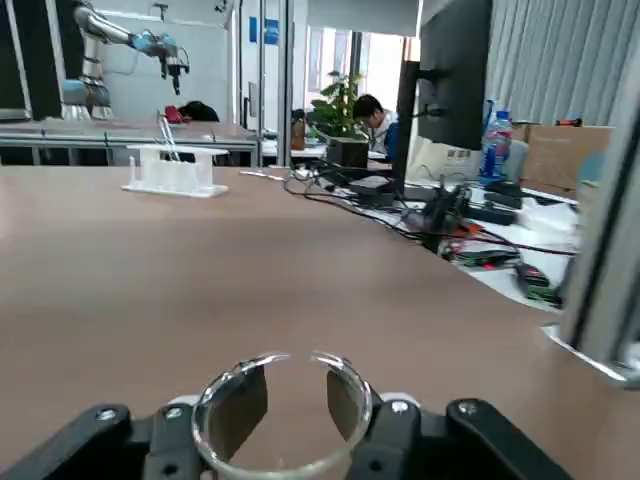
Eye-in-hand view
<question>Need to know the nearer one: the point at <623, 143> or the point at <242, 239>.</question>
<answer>the point at <623, 143></answer>
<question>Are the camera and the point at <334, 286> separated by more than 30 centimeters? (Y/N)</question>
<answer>Y</answer>
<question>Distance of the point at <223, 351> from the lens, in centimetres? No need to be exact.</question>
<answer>30 centimeters</answer>
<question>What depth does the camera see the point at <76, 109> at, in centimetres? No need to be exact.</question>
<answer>233 centimeters</answer>
